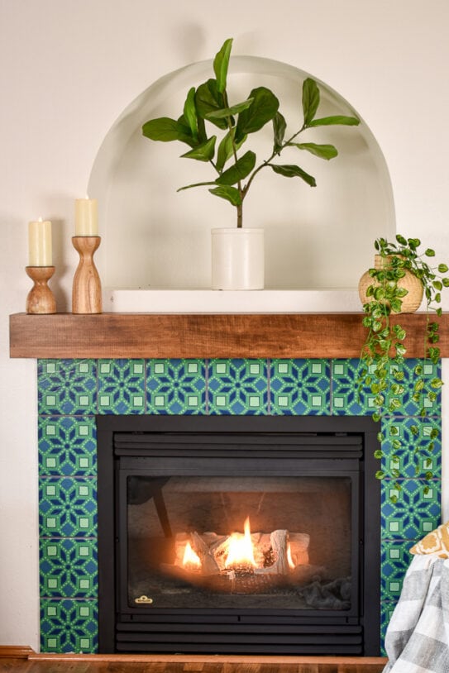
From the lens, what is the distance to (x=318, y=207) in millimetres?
3135

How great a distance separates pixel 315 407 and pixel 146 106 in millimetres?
1103

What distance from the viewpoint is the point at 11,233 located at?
2886mm

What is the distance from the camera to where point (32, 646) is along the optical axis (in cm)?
298

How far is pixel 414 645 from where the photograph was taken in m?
2.56

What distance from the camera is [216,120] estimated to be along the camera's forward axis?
272cm

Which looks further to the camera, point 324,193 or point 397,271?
point 324,193

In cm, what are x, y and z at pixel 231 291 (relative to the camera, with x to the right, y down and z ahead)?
(2, -13, 281)

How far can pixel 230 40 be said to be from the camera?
264cm

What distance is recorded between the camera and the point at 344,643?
293cm

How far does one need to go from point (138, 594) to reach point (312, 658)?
0.58 meters

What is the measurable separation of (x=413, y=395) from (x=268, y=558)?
0.75 m

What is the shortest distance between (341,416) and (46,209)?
3.61ft

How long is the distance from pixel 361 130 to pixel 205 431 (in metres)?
1.06

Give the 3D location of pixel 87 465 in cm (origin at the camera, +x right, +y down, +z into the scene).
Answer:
(-43, 40, 292)

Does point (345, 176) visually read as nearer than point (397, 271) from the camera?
No

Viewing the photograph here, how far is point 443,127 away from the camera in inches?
109

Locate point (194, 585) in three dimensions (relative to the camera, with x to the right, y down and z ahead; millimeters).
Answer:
(-95, 798, 3011)

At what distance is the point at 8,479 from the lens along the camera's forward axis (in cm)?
295

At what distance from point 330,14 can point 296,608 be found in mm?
1824
